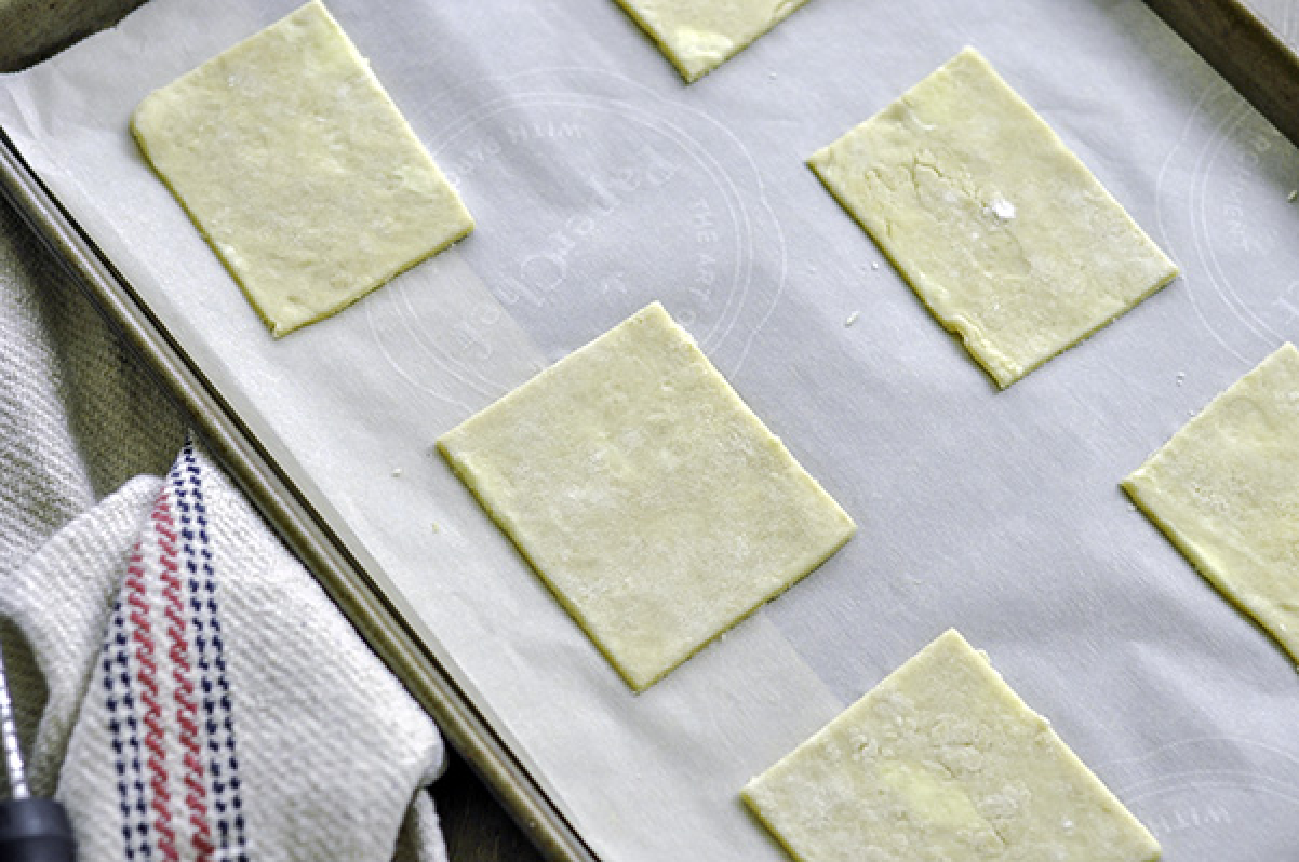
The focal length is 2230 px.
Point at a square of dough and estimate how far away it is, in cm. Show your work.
Pixel: (645, 493)
Edges: (511, 394), (783, 588)
Size in the image = sqrt((783 - 511)^2 + (588 - 394)^2) = 334 px
Actual size ≈ 7.8 cm
Depth = focal length * actual size / size in the image = 2230 * 7.8 / 334 = 52.1 cm
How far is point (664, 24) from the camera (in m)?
0.563
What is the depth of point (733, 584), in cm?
51.4
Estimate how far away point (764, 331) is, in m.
0.540
